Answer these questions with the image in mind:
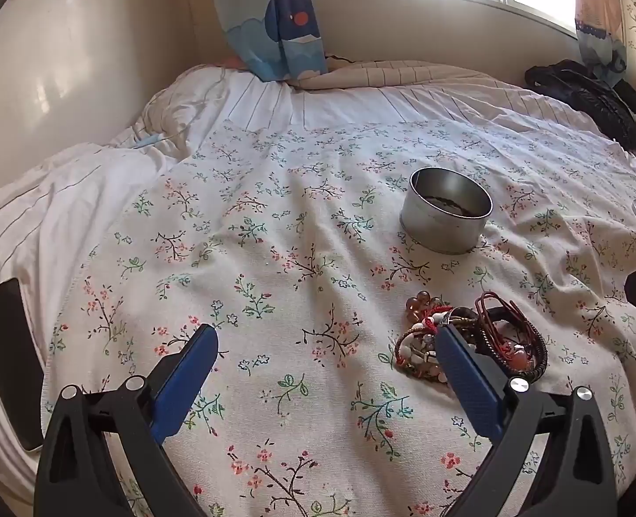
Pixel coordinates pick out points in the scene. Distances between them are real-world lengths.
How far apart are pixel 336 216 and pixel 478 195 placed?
0.562 ft

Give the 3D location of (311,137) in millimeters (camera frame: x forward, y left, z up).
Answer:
(523, 15, 250)

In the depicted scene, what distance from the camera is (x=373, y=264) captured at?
24.9 centimetres

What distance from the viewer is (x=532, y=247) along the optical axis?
0.24 meters

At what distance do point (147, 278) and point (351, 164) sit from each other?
313 millimetres

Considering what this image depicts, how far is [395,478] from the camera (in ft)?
0.35

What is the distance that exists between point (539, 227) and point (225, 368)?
0.37 m

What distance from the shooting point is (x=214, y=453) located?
0.13 meters

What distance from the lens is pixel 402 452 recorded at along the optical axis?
11.6cm

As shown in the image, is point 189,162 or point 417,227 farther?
point 189,162

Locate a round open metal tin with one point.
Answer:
(448, 209)

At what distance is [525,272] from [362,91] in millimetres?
728

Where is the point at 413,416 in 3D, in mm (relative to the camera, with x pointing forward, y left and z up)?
(133, -55, -93)

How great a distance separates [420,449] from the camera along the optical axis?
0.375 ft

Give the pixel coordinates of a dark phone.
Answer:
(9, 361)

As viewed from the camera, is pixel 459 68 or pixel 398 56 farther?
pixel 398 56

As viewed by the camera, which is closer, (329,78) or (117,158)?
(117,158)

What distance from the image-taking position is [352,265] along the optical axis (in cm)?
25.3

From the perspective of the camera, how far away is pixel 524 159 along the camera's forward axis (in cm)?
35.8
